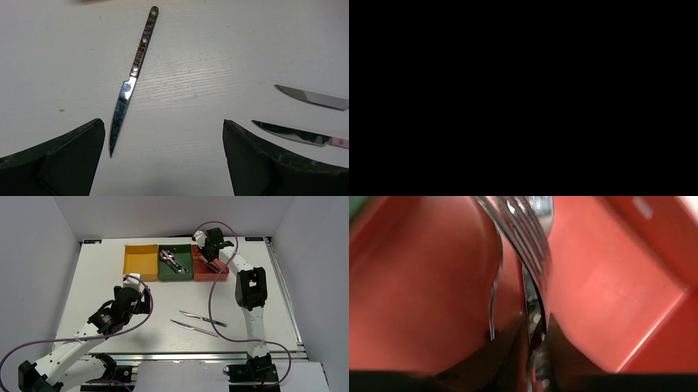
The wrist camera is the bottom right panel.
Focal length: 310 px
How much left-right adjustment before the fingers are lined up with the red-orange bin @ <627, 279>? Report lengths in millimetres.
Right: 60 millimetres.
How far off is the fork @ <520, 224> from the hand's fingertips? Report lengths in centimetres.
~4.7 centimetres.
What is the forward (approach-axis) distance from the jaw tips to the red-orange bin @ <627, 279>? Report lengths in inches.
~2.2 inches.
